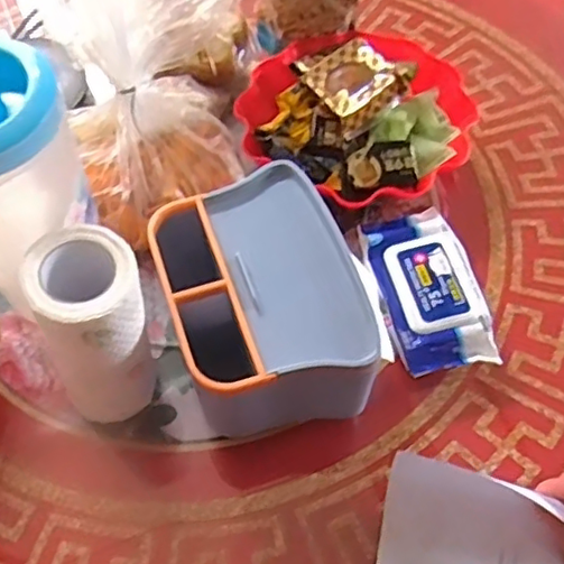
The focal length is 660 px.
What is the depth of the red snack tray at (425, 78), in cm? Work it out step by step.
Endpoints: (234, 116), (477, 116)
Physical size ≈ 25.2 cm
Apparent size = 477 − 234 = 243 px
Distance from the camera = focal length × physical size ÷ apparent size = 660 × 25.2 ÷ 243 = 68.4 cm
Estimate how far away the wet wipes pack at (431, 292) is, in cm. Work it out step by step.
Endpoints: (402, 216), (457, 368)
Physical size ≈ 14.8 cm
Apparent size = √((457 − 402)² + (368 − 216)²) = 162 px
Distance from the camera = focal length × physical size ÷ apparent size = 660 × 14.8 ÷ 162 = 60.3 cm
